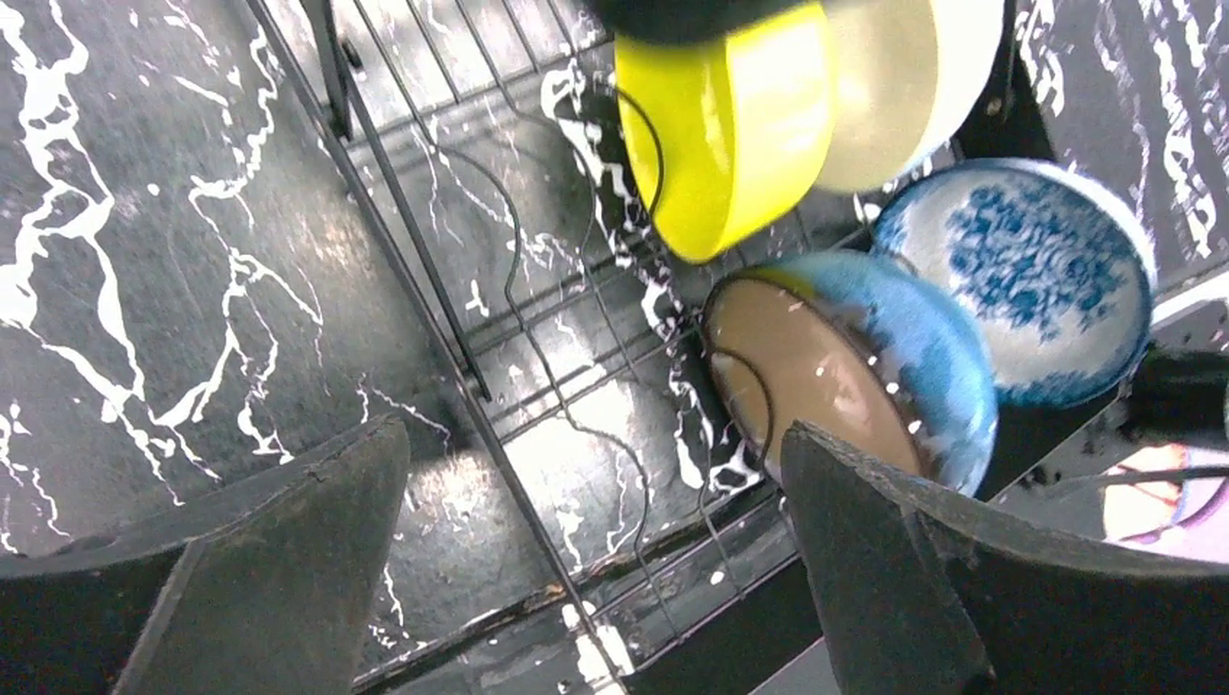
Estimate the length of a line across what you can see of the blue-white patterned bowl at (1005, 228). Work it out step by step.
True size ≈ 11.3 cm
Opposite edges: (948, 169), (1126, 376)
Size in the image = √((1126 − 948)² + (376 − 169)²) = 273 px
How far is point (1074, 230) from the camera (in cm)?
27.5
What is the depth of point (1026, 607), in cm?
6.3
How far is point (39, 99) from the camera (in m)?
0.216
